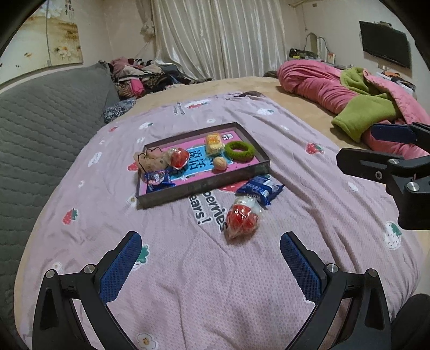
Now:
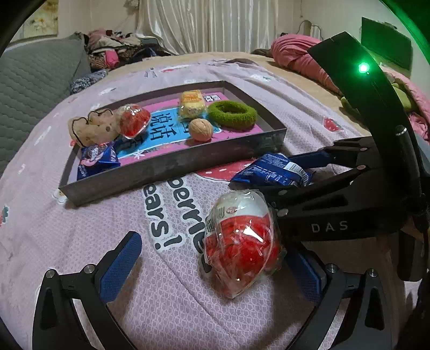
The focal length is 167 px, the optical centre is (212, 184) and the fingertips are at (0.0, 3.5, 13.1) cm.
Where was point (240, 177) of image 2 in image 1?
[240, 189]
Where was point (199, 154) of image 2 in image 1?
[219, 178]
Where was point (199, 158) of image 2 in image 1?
[219, 180]
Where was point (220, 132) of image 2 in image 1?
[232, 164]
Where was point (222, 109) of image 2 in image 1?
[233, 147]
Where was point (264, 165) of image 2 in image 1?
[253, 182]
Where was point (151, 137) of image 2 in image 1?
[190, 167]
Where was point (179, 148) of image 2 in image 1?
[208, 175]
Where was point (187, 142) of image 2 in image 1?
[212, 170]
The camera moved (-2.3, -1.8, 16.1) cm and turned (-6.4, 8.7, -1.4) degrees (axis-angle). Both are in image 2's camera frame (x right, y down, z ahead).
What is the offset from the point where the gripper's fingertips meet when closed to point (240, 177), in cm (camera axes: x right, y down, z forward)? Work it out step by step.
In image 1: (240, 189)
Lens distortion: small
With the camera's turn undone = (240, 189) rotated by (6.4, -8.7, 1.4) degrees = (215, 171)
Shift in x = 215 - 240 = -25 px
Pixels from centre = 215 - 212 = 3 px
Depth = (focal length * move right - pixels from centre * move ahead) / shift = (167 * (-2.3) - 3 * 16.1) / (-25) = (-384.1 - 48.3) / (-25) = -432.4 / (-25) = 17.3 cm
Right of the camera = (x - centre x) * depth / focal length = (240 - 212) * 17.3 / 167 = 2.9 cm
Down from the camera = (y - centre y) * depth / focal length = (177 - 184) * 17.3 / 167 = -0.7 cm
Offset = (right, down, depth) - fingertips = (2.9, -0.7, 17.3) - (0.0, 3.5, 13.1) = (2.9, -4.2, 4.2) cm
Between the fingers? no
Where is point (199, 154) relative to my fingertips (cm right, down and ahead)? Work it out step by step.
In image 1: (219, 178)
Lens distortion: small
With the camera's turn undone = (219, 178) rotated by (6.4, -8.7, 1.4) degrees = (194, 159)
Shift in x = 194 - 199 = -5 px, too small to triangulate
Estimated depth: about 18.0 cm
Right of the camera = (x - centre x) * depth / focal length = (199 - 212) * 18.0 / 167 = -1.4 cm
Down from the camera = (y - centre y) * depth / focal length = (154 - 184) * 18.0 / 167 = -3.2 cm
Offset = (right, down, depth) - fingertips = (-1.4, -3.2, 18.0) - (0.0, 3.5, 13.1) = (-1.4, -6.7, 4.9) cm
Between the fingers? no
